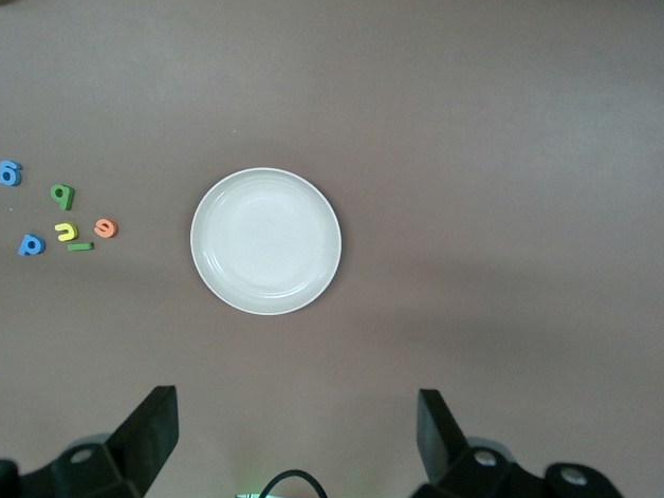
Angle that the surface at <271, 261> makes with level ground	1 deg
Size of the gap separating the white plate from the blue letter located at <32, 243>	8.3 in
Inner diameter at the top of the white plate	7.4 in
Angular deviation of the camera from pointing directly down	13 deg
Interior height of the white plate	0.7 in
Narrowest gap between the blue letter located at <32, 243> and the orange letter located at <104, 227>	2.9 in
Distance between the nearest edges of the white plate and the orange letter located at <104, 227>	4.3 in
